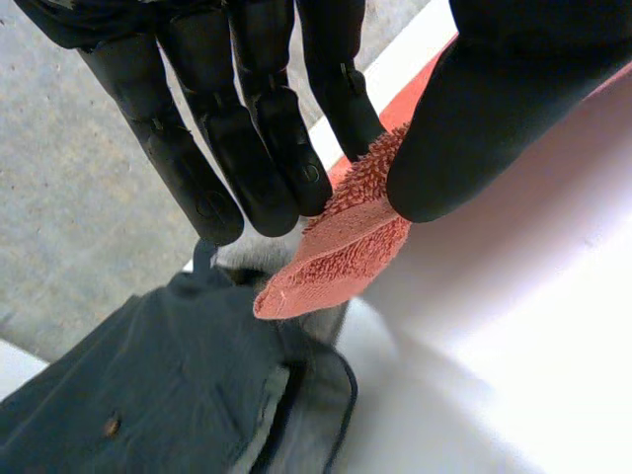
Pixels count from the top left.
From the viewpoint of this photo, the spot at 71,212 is 545 mm away.
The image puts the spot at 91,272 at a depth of 573 mm.
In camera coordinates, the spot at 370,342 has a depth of 255 mm.
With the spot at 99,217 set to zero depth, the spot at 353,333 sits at -295 mm.
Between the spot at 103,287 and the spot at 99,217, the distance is 108 mm.
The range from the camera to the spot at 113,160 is 555 mm.
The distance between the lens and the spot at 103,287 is 586 mm.
